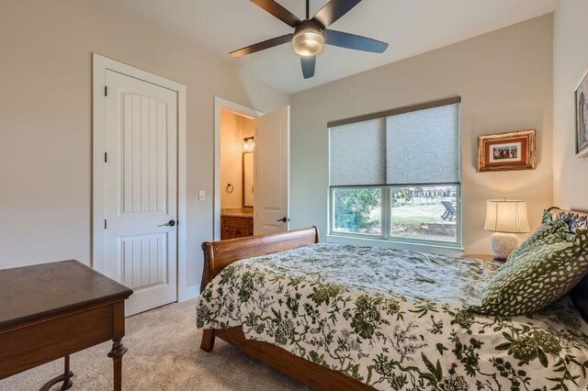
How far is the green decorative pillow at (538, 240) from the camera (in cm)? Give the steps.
Edges: (506, 260), (574, 234)
Actual size: about 36.9 cm
Apparent size = sqrt((574 - 506)^2 + (260 - 234)^2) = 73 px
Focal length: about 290 px
Depth = focal length * actual size / apparent size = 290 * 36.9 / 73 = 146.6 cm
